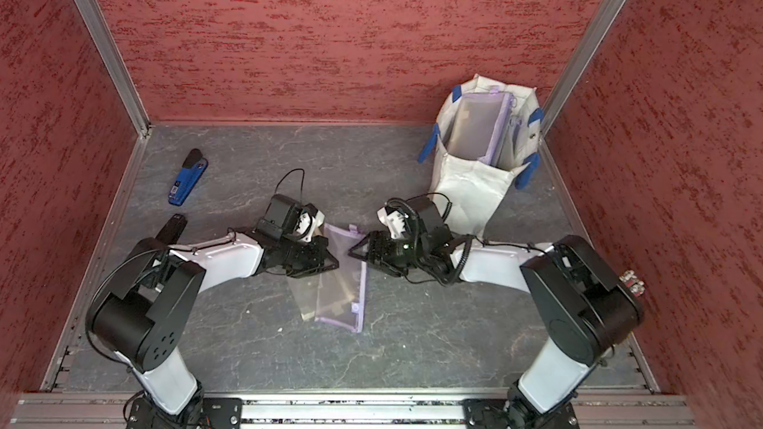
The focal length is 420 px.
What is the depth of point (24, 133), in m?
0.779
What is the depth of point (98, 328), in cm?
47.9
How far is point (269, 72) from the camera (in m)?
1.117
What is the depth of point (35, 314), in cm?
80.5
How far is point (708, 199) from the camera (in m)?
0.734
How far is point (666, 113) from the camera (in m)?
0.820
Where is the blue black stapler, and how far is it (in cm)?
(195, 164), 111.9 cm
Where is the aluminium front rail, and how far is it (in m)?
(610, 420), 0.769 m
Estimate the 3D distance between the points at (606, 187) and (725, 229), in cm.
29.4
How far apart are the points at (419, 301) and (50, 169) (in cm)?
82.3
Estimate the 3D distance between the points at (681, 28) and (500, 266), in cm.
62.0
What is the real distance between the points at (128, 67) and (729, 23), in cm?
126.8
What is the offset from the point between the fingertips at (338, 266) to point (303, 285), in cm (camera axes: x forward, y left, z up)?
2.8, 7.6, -4.8
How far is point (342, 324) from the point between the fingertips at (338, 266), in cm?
11.6
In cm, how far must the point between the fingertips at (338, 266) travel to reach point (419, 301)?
19.2
